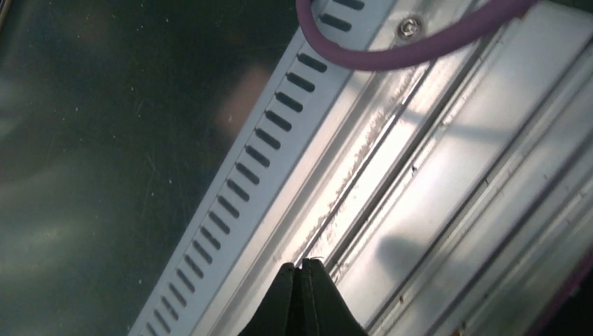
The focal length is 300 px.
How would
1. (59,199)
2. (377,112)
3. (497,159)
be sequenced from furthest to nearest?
1. (59,199)
2. (377,112)
3. (497,159)

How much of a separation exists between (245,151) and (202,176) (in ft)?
0.108

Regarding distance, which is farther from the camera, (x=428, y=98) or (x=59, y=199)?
(x=59, y=199)

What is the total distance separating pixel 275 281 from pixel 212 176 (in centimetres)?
10.9

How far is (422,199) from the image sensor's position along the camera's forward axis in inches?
4.93

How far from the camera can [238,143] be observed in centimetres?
16.7

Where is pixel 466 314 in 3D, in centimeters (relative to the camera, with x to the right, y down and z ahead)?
(6.7, 5.7, 11.9)

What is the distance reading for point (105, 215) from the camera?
21.5 centimetres

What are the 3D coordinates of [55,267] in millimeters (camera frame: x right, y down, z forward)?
(-196, 78, 240)

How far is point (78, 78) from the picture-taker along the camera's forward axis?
0.241 metres

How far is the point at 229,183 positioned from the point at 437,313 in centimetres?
11.8

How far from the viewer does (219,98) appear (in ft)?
0.573

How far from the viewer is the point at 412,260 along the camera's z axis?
12.5 cm

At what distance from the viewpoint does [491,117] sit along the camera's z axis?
0.380 ft

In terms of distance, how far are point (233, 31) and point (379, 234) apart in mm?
137

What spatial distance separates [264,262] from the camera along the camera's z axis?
0.156 meters

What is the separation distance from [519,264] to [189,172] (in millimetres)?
169

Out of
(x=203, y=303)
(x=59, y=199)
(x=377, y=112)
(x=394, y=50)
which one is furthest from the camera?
(x=59, y=199)

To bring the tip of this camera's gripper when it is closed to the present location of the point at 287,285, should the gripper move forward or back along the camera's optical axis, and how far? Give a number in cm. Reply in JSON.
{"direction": "back", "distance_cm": 2.1}

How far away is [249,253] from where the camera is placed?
0.524ft

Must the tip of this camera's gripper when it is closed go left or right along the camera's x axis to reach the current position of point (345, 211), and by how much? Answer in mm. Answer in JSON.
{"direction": "right", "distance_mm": 20}

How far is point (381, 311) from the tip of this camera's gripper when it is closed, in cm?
5.6

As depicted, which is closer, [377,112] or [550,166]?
[550,166]

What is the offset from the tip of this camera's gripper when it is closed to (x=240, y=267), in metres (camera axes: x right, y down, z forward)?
(-0.033, 0.018, 0.066)

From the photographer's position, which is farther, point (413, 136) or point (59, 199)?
point (59, 199)

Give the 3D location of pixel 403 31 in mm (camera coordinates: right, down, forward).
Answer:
(46, -61, 132)

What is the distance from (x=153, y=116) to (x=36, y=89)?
163 millimetres
